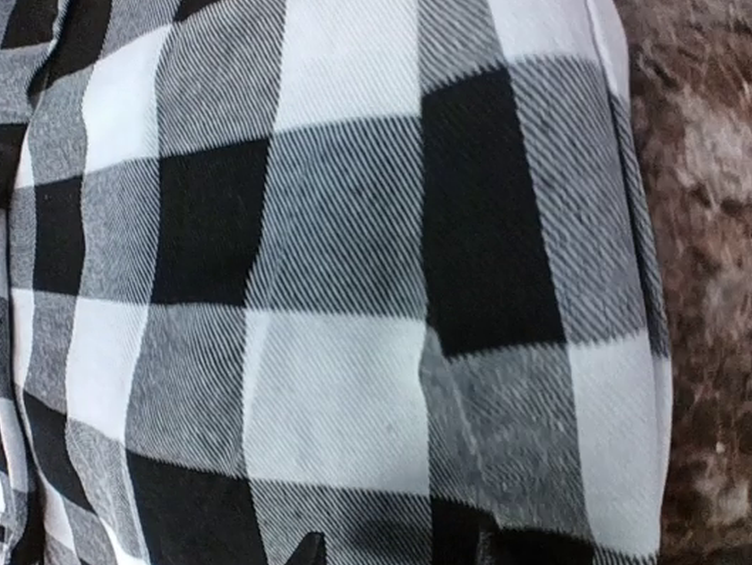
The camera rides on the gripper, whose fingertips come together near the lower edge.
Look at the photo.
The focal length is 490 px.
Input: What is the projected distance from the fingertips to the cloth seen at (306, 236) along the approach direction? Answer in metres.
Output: 0.03
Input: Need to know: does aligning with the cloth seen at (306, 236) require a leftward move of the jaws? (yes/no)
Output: Yes
